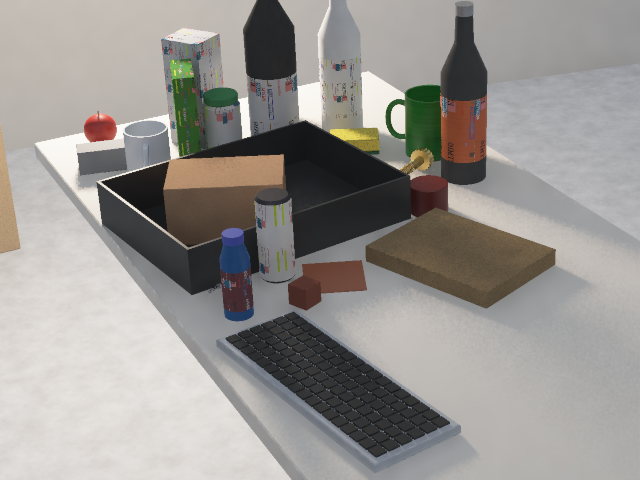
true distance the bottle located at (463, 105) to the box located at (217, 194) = 0.44 metres
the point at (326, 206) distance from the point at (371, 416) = 0.49 metres
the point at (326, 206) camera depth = 2.06 metres
